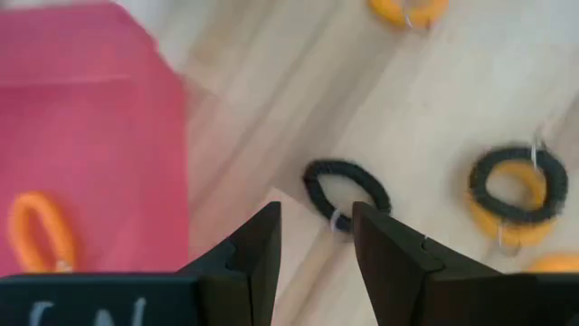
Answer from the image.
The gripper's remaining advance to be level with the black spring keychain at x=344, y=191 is 81 mm.
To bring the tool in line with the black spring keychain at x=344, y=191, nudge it right.
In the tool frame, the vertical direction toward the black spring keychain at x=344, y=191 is down.
